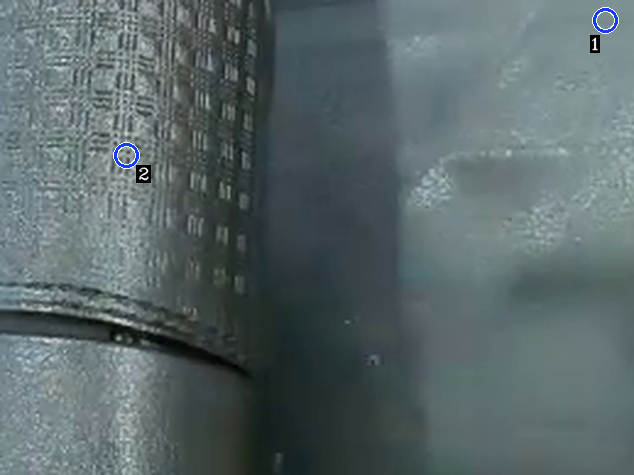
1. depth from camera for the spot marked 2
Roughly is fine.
4 inches
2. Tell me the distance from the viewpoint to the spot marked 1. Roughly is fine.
8 inches
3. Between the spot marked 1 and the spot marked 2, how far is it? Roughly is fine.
5 inches
